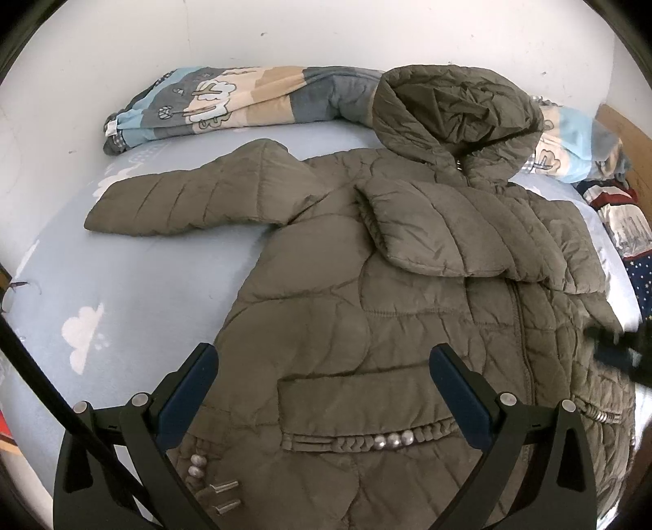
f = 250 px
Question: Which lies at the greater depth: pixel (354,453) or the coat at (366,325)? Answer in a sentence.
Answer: Between pixel (354,453) and the coat at (366,325), the greater distance from the camera belongs to the coat at (366,325).

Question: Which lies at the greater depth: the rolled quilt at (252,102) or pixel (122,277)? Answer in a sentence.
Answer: Between the rolled quilt at (252,102) and pixel (122,277), the greater distance from the camera belongs to the rolled quilt at (252,102).

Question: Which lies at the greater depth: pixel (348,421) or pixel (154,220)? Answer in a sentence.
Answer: Between pixel (348,421) and pixel (154,220), the greater distance from the camera belongs to pixel (154,220).

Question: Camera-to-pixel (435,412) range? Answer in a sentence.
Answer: The distance from the camera to pixel (435,412) comes out to 5.5 inches.

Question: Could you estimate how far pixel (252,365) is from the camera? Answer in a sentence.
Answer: Pixel (252,365) has a depth from the camera of 6.2 inches.

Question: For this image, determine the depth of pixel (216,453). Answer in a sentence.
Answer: Measured from the camera, pixel (216,453) is 4.7 inches away.

